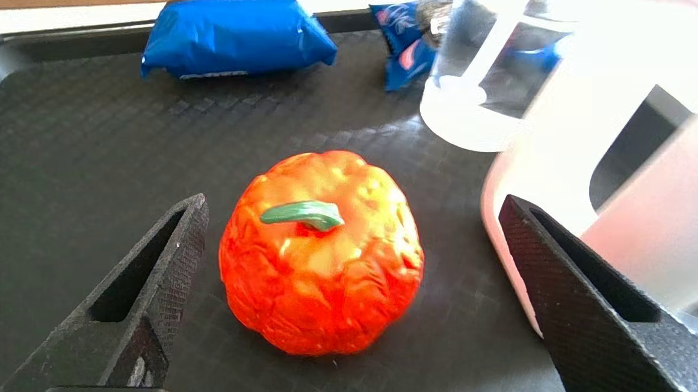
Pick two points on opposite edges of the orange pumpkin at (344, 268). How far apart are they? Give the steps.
Physical size ≈ 7.2 cm
Edges: (240, 197), (406, 310)
Size in pixels = √((406 − 240)² + (310 − 197)²) = 201 px
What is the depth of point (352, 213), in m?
0.133
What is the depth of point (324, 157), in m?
0.149
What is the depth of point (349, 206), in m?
0.134
